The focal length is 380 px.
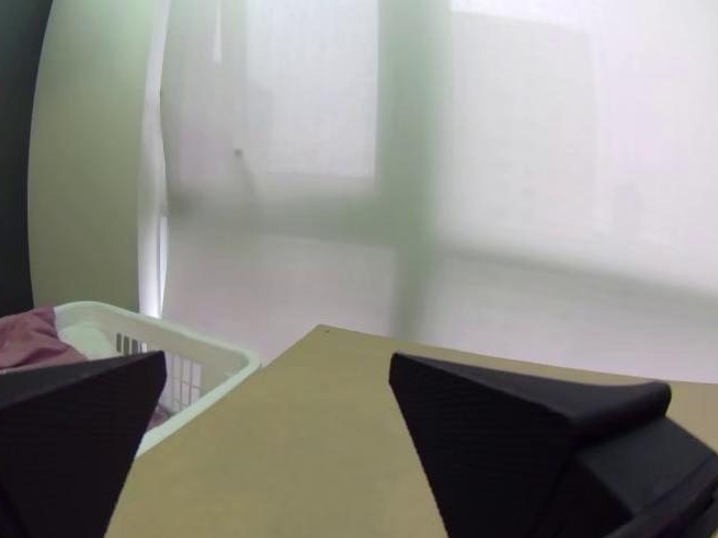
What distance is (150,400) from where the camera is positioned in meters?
0.083

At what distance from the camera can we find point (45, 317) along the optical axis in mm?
449

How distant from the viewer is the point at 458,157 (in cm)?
58.5

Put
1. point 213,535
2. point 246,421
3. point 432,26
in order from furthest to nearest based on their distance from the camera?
point 432,26 → point 246,421 → point 213,535

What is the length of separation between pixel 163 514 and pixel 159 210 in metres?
0.683

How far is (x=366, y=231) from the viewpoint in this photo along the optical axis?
2.092ft

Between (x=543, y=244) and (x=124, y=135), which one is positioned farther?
(x=124, y=135)

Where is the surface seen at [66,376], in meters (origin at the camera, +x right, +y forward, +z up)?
(-0.053, 0.053, -0.021)

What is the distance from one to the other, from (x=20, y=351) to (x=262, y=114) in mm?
575

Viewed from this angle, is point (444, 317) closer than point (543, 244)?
No

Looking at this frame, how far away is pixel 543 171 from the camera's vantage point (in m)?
0.557

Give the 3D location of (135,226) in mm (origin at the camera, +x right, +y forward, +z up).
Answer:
(-481, 715, 95)

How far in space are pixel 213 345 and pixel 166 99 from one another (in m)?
0.532

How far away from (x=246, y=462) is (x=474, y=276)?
1.545 ft

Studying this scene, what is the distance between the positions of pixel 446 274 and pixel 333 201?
0.227 meters

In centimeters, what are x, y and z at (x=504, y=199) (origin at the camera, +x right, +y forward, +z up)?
(24.2, 58.2, 10.9)

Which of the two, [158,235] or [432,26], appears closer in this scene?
[432,26]

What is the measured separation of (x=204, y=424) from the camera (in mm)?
302

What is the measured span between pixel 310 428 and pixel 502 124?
20.71 inches

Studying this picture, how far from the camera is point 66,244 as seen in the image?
2.585ft

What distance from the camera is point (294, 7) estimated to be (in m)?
0.577

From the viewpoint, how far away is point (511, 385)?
69 mm

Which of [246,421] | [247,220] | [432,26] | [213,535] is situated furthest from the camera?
[247,220]
